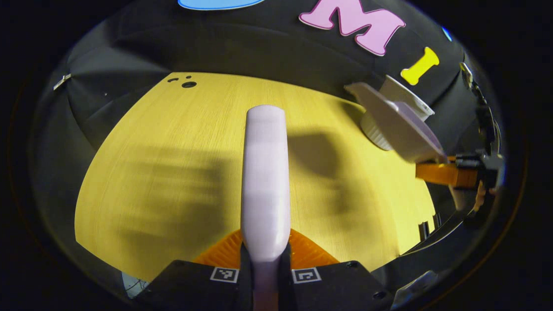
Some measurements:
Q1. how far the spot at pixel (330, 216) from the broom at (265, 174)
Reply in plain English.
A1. It comes to 23.2 cm.

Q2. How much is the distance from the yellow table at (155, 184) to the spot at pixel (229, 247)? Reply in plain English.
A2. approx 23.3 cm

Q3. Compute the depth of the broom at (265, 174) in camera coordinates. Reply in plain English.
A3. It's 11.5 cm away.

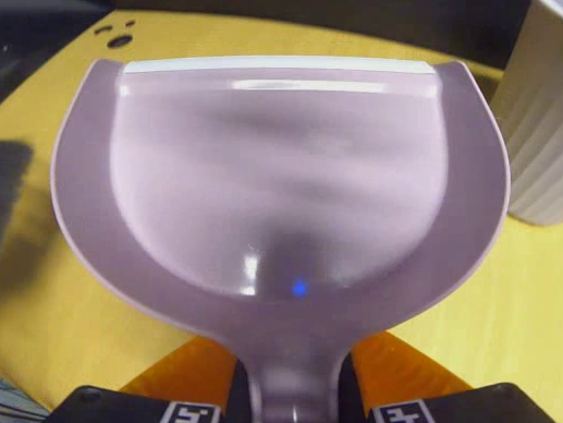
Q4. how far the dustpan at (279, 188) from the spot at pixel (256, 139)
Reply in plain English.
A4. It comes to 3.0 cm.

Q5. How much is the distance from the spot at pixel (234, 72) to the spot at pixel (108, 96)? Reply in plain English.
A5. approx 7.1 cm

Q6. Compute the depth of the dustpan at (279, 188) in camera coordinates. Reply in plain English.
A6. It's 16.5 cm away.

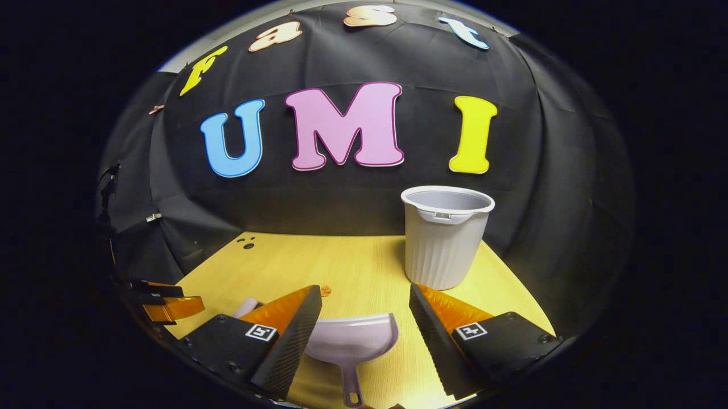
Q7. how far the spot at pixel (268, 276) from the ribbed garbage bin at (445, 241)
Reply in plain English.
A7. It comes to 51.3 cm.

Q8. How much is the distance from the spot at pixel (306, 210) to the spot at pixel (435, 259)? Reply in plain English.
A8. approx 50.0 cm

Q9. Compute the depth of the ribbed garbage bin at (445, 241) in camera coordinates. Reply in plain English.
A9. It's 34.5 cm away.

